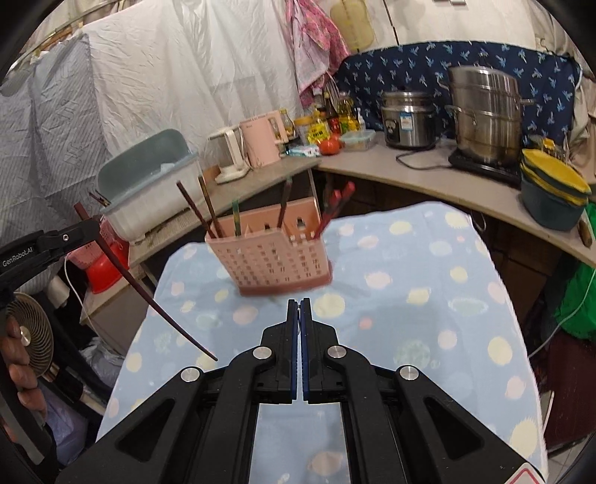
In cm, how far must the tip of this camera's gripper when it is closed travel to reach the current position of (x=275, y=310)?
28.0

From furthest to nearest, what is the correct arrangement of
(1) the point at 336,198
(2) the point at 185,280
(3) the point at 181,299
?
(2) the point at 185,280, (3) the point at 181,299, (1) the point at 336,198

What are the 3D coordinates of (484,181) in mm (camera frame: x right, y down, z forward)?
(583, -217, 532)

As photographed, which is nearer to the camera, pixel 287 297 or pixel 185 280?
pixel 287 297

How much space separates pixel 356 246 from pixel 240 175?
64.5 centimetres

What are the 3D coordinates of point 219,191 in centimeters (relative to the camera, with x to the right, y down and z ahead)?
(-31.3, -22.9, 84.6)

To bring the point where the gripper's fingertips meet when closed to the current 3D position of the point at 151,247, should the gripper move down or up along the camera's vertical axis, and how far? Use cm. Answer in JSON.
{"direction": "up", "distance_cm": 4.5}

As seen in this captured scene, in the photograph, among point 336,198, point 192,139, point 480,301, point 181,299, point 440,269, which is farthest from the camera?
point 192,139

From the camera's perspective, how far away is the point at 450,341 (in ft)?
0.830

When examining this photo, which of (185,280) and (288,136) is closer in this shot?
(185,280)

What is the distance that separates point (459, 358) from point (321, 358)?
0.909 feet

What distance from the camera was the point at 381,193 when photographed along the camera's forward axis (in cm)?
87.4

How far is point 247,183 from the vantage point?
83.9cm

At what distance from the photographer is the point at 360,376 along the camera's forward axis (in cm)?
6.1

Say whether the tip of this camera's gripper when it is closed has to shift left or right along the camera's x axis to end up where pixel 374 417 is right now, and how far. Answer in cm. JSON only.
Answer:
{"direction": "right", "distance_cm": 1.7}

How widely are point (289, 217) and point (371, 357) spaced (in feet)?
0.843

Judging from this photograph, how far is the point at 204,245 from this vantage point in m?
0.599

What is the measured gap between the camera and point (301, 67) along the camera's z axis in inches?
39.98

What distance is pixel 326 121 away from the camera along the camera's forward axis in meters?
1.033

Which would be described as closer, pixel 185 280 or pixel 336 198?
pixel 336 198

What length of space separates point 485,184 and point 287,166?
2.388ft

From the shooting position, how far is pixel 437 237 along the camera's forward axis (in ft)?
1.334

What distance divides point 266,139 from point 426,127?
69.0 centimetres

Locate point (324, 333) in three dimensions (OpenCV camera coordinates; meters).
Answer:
(0.010, 0.033, 0.088)

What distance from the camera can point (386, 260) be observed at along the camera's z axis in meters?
0.412

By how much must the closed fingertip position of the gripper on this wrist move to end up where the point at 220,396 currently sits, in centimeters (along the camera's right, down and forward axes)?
(-2.3, 0.4, -7.7)

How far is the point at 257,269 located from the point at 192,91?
91.9cm
